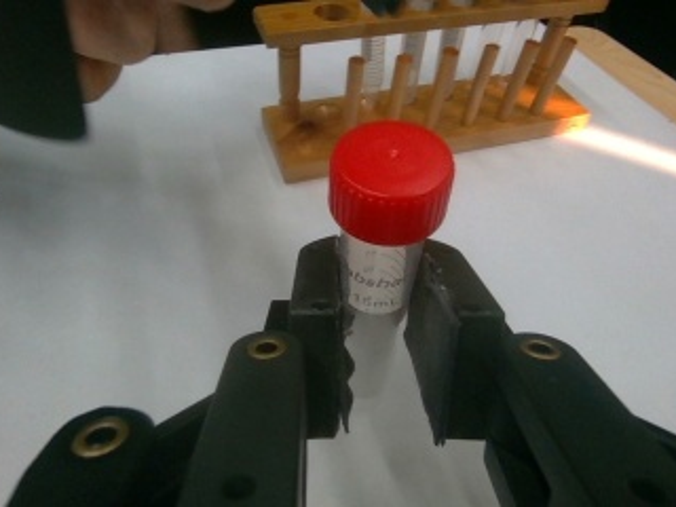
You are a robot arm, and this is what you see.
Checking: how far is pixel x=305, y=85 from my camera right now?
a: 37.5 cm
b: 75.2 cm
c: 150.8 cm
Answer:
a
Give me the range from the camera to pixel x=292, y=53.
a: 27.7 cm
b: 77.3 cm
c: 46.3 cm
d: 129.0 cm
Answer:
a
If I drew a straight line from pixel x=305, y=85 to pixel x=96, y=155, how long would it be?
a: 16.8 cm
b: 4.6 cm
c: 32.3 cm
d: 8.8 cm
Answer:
a
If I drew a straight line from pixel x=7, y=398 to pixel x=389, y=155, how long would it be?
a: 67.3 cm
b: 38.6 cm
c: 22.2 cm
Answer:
c
